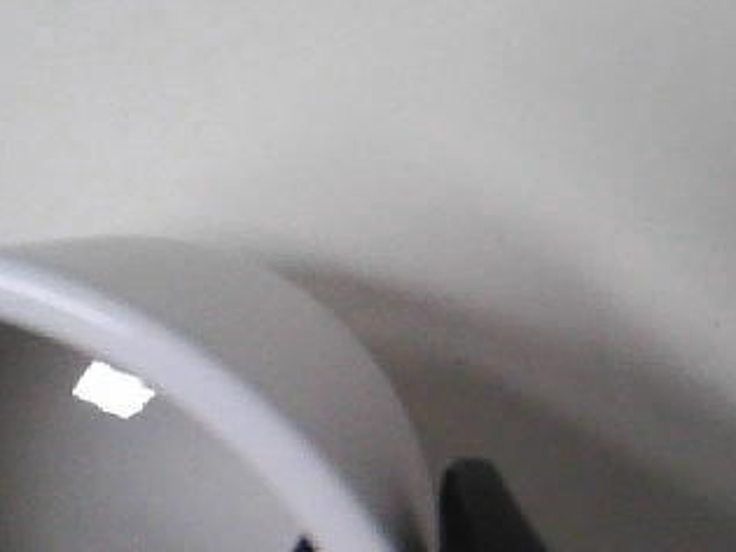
Operator: Camera-to-surface at 337,532 range?
Robot: The depth is 85 mm.
Operator: How far away from the viewer does the surface at 648,239 sit?
Robot: Around 176 mm.
Operator: Report the depth value at the surface at 634,382.
Robot: 172 mm.
Operator: Taking 100 mm as the threshold, is the surface at 580,134 beyond it from the camera? Write 1 for yes and 0 for no.
Robot: 1
Operator: Which one is closer up, the surface at 711,429 or the surface at 225,115?
Robot: The surface at 711,429 is nearer.
Operator: how far between the surface at 473,298 and the surface at 634,382
Robot: 28 mm
Operator: How far does the camera sit from the surface at 473,298?
Robot: It's about 180 mm away.
